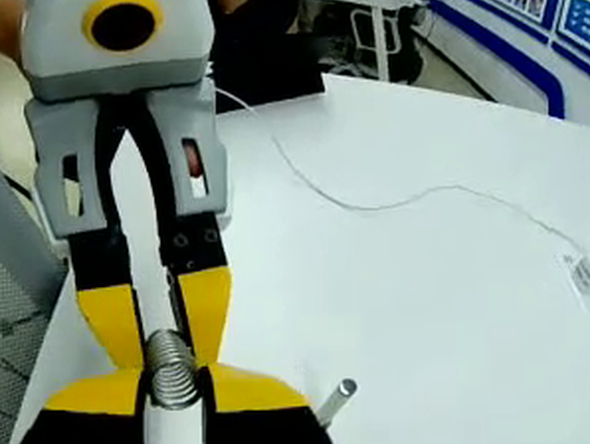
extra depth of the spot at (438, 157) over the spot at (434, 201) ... 88 millimetres
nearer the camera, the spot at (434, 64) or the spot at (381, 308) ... the spot at (381, 308)
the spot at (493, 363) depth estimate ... 343 millimetres
